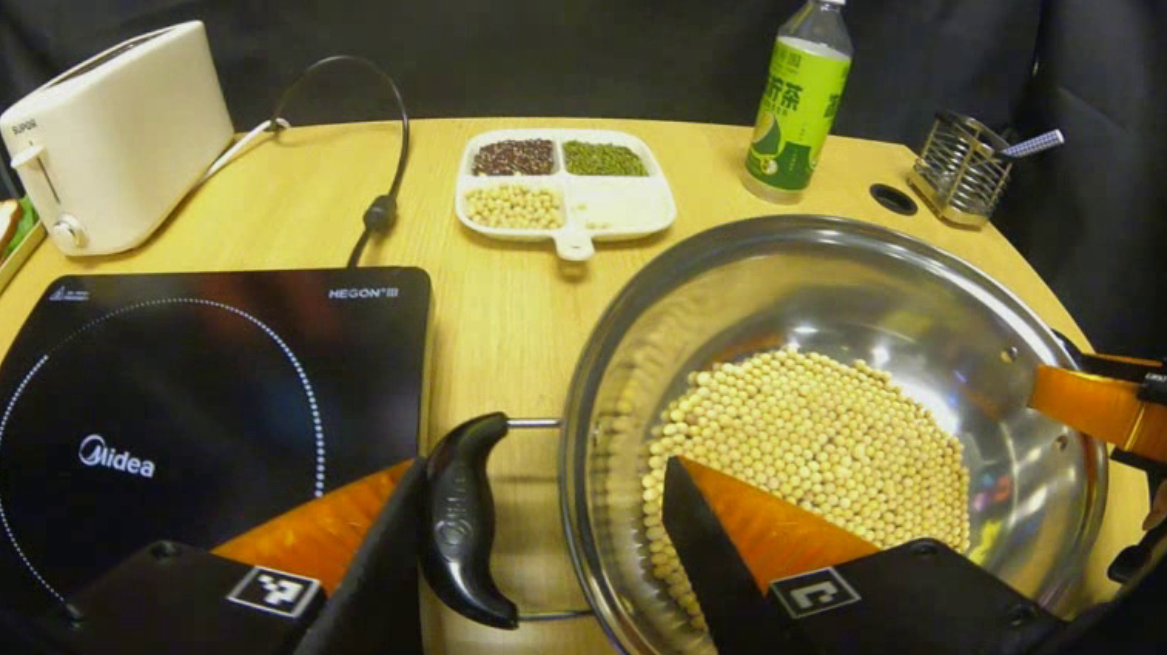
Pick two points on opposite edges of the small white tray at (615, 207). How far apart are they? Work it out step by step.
Physical size ≈ 15.5 cm
Opposite edges: (454, 194), (671, 194)
Apparent size = 671 − 454 = 217 px
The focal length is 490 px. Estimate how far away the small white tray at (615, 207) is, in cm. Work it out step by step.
Distance from the camera = focal length × physical size ÷ apparent size = 490 × 15.5 ÷ 217 = 35.0 cm
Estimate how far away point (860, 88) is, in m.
0.540
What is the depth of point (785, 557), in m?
0.082
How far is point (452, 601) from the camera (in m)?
0.092
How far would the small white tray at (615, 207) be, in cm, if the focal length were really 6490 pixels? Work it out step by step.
Distance from the camera = focal length × physical size ÷ apparent size = 6490 × 15.5 ÷ 217 = 463.6 cm
